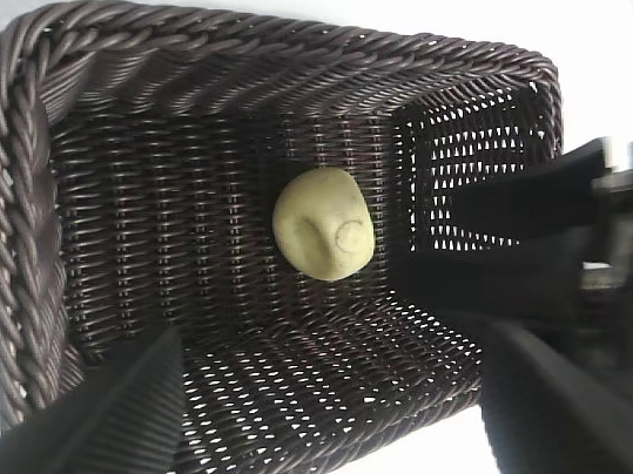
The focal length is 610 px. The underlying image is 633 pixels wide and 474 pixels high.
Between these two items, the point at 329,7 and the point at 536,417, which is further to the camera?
the point at 329,7

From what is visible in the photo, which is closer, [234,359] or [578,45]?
[234,359]

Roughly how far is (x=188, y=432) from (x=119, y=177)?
126 millimetres

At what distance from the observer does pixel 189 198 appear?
0.33 meters

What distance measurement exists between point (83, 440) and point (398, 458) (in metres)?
0.43

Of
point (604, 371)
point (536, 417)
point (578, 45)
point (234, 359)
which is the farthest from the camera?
point (578, 45)

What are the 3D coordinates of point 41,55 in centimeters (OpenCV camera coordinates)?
(-7.8, -5.2, 17.6)

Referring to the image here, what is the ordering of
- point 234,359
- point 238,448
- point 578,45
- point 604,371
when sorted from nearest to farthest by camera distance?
point 604,371, point 238,448, point 234,359, point 578,45

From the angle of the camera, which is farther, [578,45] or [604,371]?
[578,45]

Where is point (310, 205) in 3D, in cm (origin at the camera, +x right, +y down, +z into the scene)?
(-0.3, -1.7, 32.7)

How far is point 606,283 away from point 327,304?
0.21m

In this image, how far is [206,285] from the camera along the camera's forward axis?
33.6 centimetres

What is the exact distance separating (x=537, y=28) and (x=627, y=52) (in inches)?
5.93

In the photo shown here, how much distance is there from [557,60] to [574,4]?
5.5cm

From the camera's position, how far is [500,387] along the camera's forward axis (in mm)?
114

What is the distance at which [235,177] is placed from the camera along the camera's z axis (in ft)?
1.11

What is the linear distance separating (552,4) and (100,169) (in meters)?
0.41

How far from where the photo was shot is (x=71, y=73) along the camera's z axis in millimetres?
199

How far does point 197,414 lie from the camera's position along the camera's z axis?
0.930 feet

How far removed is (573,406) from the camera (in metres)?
0.09

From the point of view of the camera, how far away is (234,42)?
20.8 cm

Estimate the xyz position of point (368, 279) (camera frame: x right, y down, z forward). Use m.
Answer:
(0.034, 0.028, 0.400)

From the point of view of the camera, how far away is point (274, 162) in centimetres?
35.0
